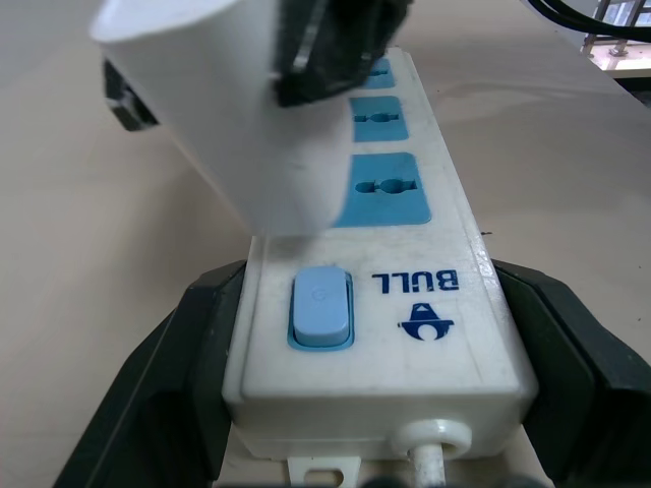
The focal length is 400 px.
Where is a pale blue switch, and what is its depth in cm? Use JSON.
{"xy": [320, 306], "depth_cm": 7.7}
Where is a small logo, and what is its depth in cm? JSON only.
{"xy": [425, 320], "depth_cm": 7.7}
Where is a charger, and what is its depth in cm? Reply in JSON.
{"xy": [240, 113], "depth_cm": 5.7}
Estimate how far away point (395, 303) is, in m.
0.081
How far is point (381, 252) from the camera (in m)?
0.092
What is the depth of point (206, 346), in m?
0.070
